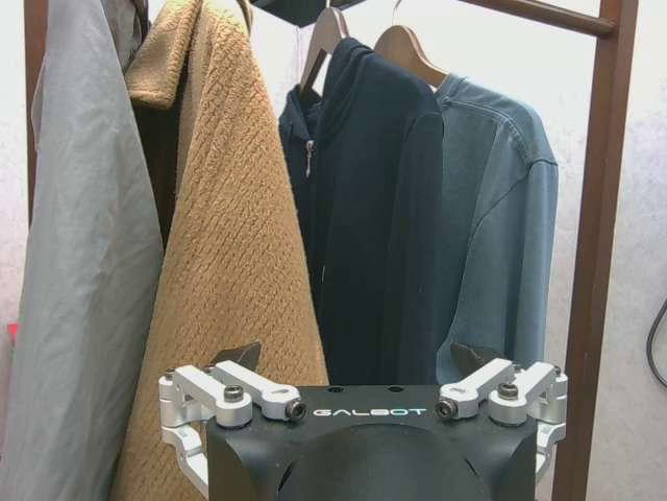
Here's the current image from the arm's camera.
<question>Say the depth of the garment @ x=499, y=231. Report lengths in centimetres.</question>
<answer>38.8 centimetres or so.</answer>
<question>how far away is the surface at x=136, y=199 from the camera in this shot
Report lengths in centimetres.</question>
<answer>It's 27.6 centimetres away.</answer>
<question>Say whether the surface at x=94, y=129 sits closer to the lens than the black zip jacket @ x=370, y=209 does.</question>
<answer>yep</answer>
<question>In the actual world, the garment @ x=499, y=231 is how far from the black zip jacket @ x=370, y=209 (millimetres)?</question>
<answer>That's roughly 125 millimetres.</answer>
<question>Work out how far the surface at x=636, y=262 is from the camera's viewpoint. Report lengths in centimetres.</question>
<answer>Somewhere near 130.4 centimetres.</answer>
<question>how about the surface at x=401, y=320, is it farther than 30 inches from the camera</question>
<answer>nope</answer>
